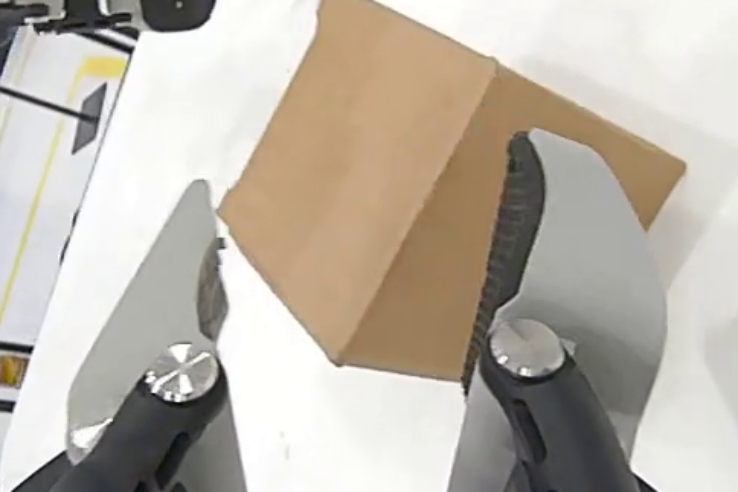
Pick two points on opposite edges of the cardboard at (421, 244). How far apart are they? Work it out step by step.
Physical span ≈ 7.7 cm
Edge pixels: (361, 366), (509, 71)
Span in pixels = sqrt((509 - 361)^2 + (366 - 71)^2) = 330 px
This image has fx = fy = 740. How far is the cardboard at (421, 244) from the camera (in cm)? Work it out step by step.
Depth = focal length * physical span / span in pixels = 740 * 7.7 / 330 = 17.3 cm
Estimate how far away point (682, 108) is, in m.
0.210
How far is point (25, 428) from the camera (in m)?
0.599
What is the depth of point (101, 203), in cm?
63.2
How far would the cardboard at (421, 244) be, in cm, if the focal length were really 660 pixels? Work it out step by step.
Depth = focal length * physical span / span in pixels = 660 * 7.7 / 330 = 15.4 cm
